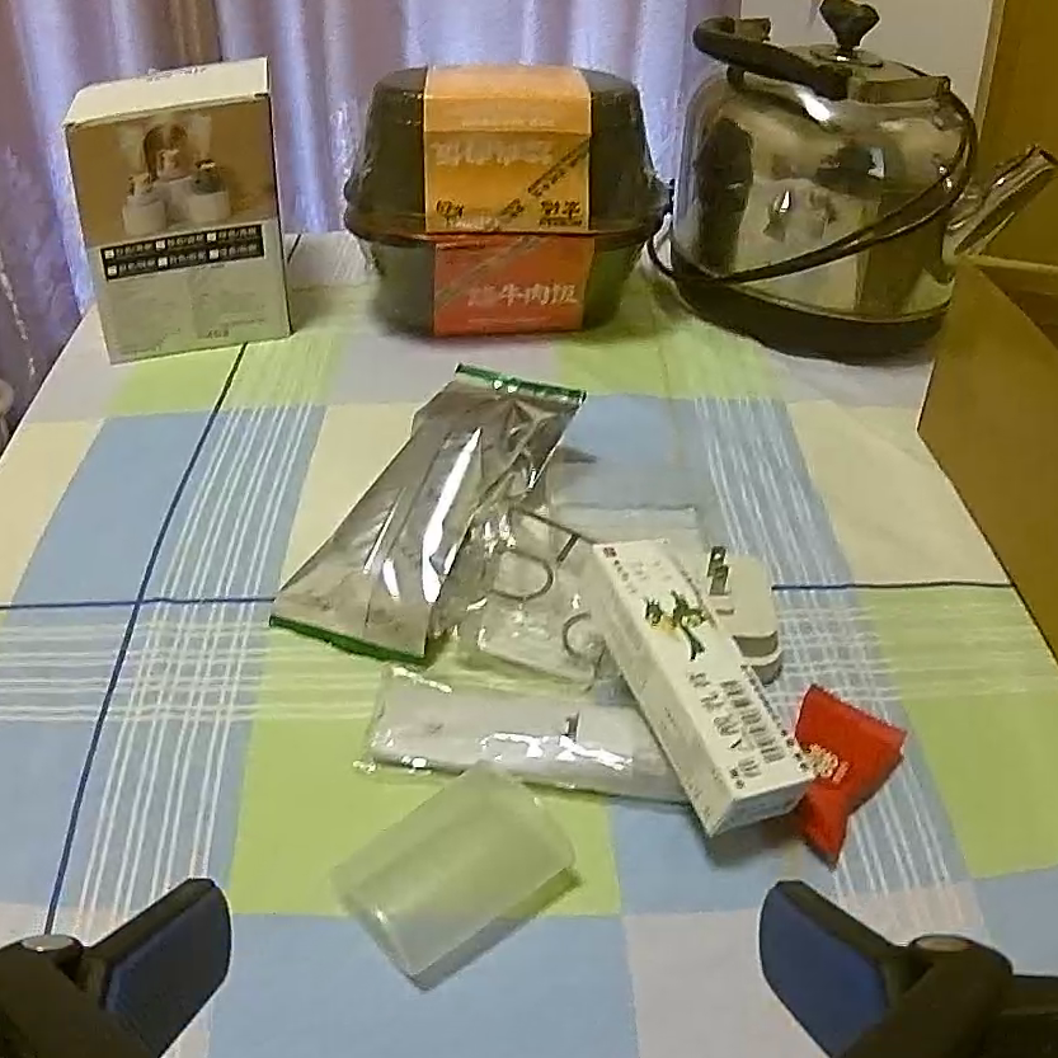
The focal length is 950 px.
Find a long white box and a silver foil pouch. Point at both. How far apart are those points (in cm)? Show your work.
Long white box: at (697, 682), depth ≈ 34.9 cm
Silver foil pouch: at (437, 515), depth ≈ 43.2 cm
Offset across the image ≈ 12.7 cm
Depth offset = 43.2 - 34.9 = 8.3 cm
Total distance = √(offset across the image² + depth offset²) = √(12.7² + 8.3²) = 15.2 cm
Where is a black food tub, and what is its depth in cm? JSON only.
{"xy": [504, 203], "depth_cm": 53.3}
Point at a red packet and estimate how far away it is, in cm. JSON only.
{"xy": [843, 762], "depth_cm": 36.7}
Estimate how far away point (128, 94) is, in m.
0.502
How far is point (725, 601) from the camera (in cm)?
41.2
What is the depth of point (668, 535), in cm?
48.7
